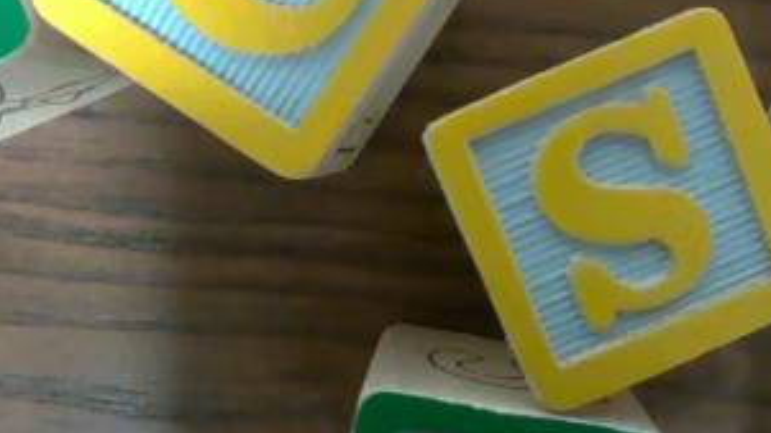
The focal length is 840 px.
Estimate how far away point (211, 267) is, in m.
0.105
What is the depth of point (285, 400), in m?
0.107
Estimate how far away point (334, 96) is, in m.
0.075
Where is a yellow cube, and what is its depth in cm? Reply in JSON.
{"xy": [613, 167], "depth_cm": 7.6}
